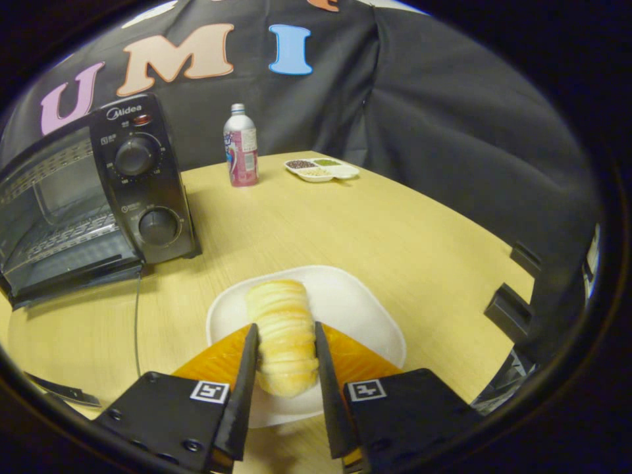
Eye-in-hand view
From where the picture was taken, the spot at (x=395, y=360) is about 12 centimetres away.
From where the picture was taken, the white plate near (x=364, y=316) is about 16 centimetres away.
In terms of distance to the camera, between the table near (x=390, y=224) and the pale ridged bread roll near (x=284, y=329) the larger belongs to the table.
